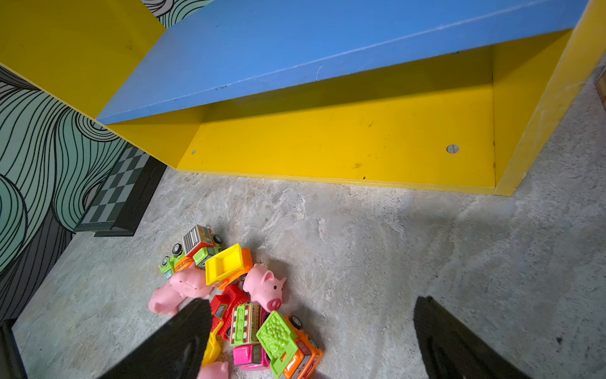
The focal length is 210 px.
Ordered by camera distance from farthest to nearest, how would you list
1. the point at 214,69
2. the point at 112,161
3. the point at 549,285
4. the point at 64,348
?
the point at 112,161
the point at 64,348
the point at 214,69
the point at 549,285

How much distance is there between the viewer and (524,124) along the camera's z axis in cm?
11.8

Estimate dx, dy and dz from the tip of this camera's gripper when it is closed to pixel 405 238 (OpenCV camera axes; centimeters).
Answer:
(8.6, -0.8, 9.3)

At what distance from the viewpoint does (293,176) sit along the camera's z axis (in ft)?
0.870

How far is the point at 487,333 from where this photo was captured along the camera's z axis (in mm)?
143

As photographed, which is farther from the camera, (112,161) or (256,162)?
(112,161)

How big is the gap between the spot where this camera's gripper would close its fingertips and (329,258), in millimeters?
118

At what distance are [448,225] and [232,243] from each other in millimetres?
238

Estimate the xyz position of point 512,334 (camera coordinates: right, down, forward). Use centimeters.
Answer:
(13.3, 9.0, 13.8)

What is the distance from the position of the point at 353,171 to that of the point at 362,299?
0.115 m

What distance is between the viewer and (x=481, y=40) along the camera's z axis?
0.087 metres

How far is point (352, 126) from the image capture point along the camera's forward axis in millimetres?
252

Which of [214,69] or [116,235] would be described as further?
[116,235]

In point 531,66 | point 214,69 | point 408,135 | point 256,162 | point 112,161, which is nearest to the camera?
point 531,66

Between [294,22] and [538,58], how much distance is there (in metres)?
0.143

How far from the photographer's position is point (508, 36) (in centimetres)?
8.3

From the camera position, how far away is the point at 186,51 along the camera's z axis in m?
0.250

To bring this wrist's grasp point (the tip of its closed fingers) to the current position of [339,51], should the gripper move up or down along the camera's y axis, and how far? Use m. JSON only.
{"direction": "up", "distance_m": 0.117}

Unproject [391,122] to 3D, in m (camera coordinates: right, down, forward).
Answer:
(0.091, -0.065, 0.230)

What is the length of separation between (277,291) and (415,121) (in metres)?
0.208

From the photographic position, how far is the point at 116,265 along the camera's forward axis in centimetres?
37.3

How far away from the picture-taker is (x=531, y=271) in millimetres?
146

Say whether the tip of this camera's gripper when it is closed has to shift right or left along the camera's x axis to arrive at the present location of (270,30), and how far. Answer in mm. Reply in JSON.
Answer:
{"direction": "left", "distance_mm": 30}

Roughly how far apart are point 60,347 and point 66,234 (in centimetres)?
30.4

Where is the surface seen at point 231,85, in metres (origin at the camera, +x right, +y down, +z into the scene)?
(-0.056, -0.069, 0.156)

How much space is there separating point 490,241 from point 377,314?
10.2 cm

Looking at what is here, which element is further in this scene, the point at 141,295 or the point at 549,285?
the point at 141,295
